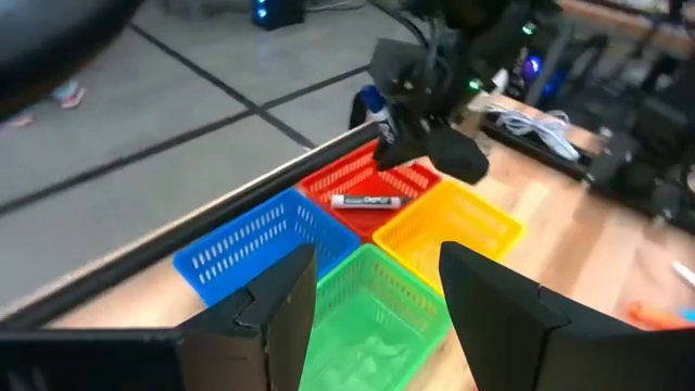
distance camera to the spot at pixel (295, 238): 43cm
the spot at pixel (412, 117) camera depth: 33cm
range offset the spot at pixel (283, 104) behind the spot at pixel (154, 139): 40cm
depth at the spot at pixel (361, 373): 32cm
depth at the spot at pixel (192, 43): 288cm
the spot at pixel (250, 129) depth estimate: 208cm
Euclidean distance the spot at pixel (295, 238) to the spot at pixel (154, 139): 184cm
